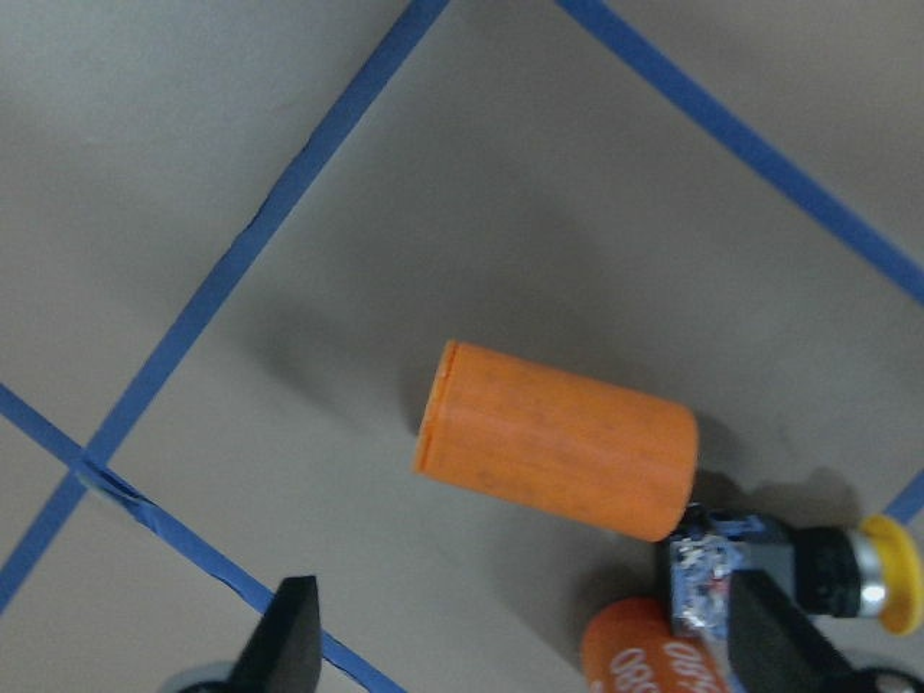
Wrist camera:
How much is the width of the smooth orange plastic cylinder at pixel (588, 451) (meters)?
That'd be about 0.042 meters.
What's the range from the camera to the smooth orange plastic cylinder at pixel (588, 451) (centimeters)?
The depth is 19.7 centimeters.
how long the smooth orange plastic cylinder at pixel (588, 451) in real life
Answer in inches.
around 3.2 inches
